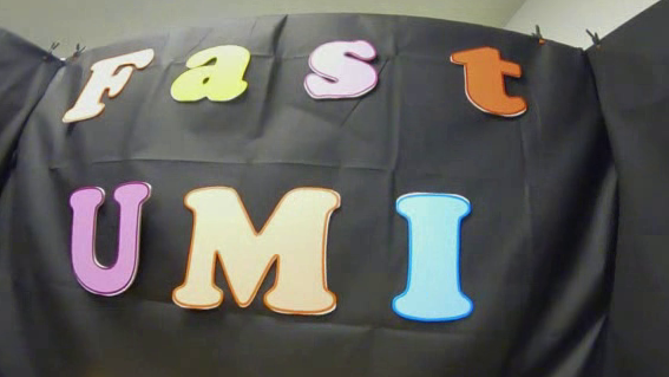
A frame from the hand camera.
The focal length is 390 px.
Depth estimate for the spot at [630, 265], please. approximately 68.1 cm
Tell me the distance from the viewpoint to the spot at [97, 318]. approximately 78.2 cm
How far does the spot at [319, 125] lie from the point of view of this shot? approximately 94.7 cm
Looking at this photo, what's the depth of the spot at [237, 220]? approximately 85.5 cm
